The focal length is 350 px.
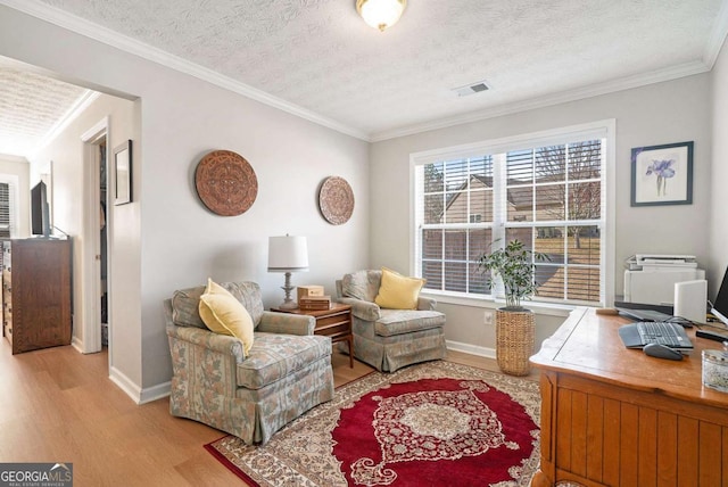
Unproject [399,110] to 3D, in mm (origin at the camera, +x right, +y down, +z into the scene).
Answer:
(386, -1428, 3795)

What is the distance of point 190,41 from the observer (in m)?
2.47

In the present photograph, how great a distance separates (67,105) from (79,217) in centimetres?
117

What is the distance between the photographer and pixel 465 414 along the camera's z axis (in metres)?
2.46

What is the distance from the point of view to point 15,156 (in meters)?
5.44

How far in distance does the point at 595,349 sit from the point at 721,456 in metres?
0.49

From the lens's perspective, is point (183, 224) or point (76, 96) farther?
point (76, 96)

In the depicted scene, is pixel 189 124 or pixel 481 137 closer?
pixel 189 124

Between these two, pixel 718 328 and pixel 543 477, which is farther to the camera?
pixel 718 328

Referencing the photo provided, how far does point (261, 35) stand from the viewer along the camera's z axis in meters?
2.38

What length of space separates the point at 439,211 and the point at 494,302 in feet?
4.00

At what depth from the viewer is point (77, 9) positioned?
6.98 feet

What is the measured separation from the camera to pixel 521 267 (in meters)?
3.32

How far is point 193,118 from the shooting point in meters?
2.86

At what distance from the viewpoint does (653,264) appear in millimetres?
2652

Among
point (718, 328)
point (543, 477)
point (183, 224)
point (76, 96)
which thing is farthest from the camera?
point (76, 96)

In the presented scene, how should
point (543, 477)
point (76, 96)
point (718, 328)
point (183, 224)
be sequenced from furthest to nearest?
point (76, 96) > point (183, 224) > point (718, 328) > point (543, 477)

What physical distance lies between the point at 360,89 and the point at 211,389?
2720mm

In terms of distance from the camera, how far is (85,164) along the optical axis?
12.1 ft

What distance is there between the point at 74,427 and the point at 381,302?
2649 millimetres

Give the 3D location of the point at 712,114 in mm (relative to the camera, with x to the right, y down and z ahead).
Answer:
(2592, -960, 2619)

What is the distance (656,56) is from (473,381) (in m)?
2.91

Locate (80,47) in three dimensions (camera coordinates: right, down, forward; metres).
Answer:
(-1.83, -1.27, 2.27)
